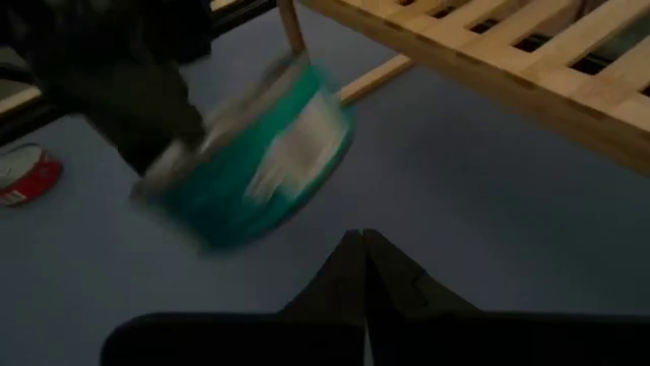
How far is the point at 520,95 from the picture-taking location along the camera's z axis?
14.1 cm

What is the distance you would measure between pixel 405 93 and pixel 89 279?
40.2 centimetres

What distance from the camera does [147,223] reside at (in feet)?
1.190

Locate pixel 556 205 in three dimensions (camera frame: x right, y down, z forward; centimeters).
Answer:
(19.6, 1.7, 28.2)

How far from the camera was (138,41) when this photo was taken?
16.2cm

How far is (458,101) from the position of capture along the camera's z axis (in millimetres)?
378

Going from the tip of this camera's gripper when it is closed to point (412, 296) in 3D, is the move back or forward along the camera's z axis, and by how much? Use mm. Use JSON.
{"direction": "back", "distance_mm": 46}

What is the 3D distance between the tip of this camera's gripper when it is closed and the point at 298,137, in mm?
51

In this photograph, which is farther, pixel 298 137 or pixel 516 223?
pixel 516 223

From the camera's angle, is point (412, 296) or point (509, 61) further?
point (509, 61)

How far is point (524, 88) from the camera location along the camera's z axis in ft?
0.452

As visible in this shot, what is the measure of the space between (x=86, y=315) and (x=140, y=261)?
0.064 m

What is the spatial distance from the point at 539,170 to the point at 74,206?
0.517 metres

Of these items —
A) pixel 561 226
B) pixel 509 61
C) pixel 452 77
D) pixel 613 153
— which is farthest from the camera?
pixel 561 226

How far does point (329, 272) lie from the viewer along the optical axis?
0.073 metres

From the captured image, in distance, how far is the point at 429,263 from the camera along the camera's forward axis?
0.900 ft

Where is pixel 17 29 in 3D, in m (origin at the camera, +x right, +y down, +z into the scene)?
(-0.132, -0.066, 0.141)

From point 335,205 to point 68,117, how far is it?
1.612ft

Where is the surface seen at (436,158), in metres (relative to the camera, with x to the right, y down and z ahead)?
(0.111, -0.028, 0.337)

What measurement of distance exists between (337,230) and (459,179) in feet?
0.415

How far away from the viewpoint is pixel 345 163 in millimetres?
358

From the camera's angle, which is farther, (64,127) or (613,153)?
(64,127)

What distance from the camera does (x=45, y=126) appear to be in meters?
0.527

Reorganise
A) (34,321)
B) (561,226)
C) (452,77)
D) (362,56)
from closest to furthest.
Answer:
(452,77) < (561,226) < (34,321) < (362,56)

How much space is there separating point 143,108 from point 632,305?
1.076ft

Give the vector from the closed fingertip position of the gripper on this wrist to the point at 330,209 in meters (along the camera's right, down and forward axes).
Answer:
(-0.008, 0.005, 0.216)

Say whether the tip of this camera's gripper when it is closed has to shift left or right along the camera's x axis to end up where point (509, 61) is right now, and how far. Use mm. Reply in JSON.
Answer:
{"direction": "right", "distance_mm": 69}
